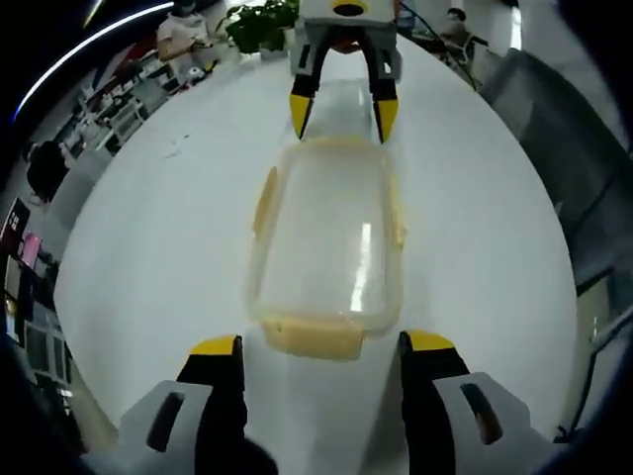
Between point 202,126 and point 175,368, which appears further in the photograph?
point 202,126

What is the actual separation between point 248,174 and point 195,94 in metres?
0.637

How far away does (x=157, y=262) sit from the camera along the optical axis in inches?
6.94

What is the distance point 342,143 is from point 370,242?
12.2 centimetres

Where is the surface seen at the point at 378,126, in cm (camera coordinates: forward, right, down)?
(18.5, 5.7, -11.3)

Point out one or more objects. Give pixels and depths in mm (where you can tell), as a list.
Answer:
- clear plastic food container [331,237]
- yellow end latch [315,337]: 115 mm
- round white tabletop [158,248]: 185 mm
- potted green plant [259,22]

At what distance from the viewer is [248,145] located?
0.241m

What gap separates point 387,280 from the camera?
0.139 metres

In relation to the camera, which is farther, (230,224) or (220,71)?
(220,71)

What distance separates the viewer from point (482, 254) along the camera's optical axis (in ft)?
0.442

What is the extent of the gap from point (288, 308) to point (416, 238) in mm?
109

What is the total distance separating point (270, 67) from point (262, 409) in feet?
2.423

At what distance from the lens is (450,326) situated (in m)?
0.116

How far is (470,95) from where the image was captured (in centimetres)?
27.2

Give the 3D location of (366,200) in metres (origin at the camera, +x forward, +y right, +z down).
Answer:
(0.173, 0.038, -0.032)

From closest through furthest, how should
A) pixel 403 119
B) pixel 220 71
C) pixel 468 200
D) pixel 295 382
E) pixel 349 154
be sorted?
pixel 295 382 < pixel 468 200 < pixel 349 154 < pixel 403 119 < pixel 220 71

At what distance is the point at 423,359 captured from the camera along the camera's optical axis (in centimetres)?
7.7

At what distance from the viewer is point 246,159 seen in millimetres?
227
